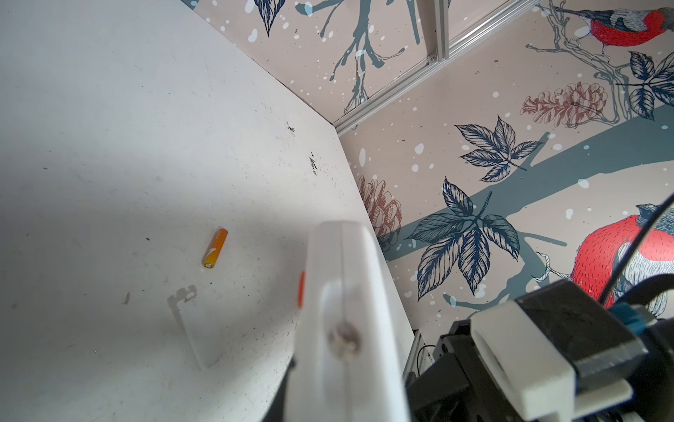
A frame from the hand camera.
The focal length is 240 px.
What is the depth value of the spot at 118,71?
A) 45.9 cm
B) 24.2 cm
B
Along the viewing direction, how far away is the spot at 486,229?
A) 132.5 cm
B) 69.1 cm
B
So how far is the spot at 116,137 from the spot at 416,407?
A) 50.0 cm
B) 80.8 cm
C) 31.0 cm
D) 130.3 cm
C
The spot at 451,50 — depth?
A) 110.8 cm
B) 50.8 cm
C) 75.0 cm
C
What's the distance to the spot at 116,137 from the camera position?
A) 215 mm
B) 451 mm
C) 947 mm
A
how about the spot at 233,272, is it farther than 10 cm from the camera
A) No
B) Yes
B
